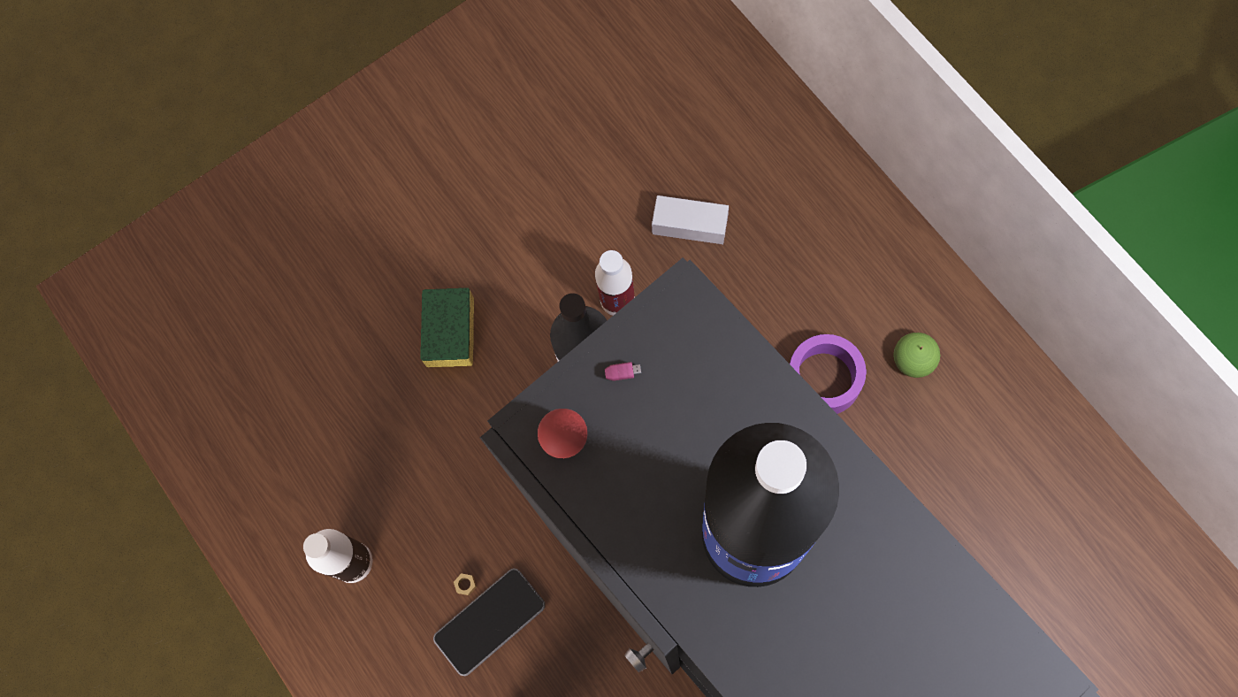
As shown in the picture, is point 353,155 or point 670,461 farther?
point 353,155

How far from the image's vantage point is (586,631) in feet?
5.288

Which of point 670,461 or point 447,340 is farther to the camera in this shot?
point 447,340

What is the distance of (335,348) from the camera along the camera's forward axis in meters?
1.741

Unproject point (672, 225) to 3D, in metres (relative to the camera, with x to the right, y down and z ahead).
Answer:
(0.075, -0.174, 1.725)

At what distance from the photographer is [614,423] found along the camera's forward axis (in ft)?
3.515

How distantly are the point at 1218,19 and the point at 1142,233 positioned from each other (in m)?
0.928

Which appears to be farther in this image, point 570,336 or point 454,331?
point 454,331

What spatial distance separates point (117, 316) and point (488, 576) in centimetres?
66.8

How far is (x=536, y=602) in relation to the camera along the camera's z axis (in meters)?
1.618

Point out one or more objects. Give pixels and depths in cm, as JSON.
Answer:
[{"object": "box", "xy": [690, 219], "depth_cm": 172.5}]

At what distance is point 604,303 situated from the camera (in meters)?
1.700

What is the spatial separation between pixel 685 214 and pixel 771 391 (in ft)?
2.280

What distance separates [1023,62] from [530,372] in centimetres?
160.9

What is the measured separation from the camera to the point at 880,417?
1.672m

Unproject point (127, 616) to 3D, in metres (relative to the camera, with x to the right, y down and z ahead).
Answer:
(-1.004, 0.549, 2.503)

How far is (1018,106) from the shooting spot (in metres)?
2.719

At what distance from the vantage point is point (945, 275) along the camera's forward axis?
1.724m
